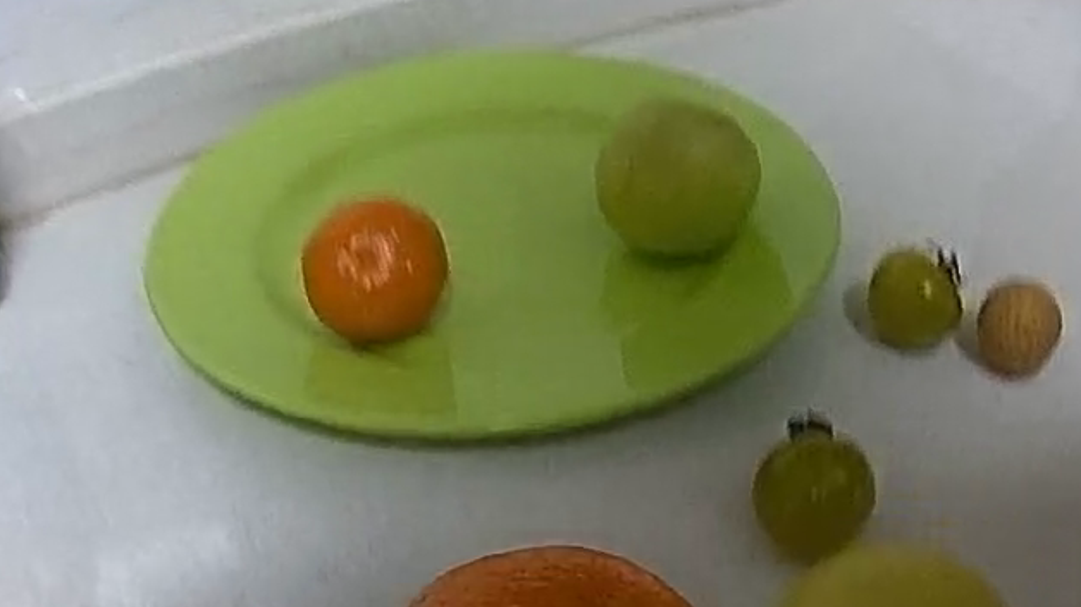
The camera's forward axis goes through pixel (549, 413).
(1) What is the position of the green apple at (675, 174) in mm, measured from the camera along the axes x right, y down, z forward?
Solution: [38, -75, 300]
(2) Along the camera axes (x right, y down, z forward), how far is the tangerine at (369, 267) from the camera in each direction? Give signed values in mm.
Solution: [-47, -45, 283]
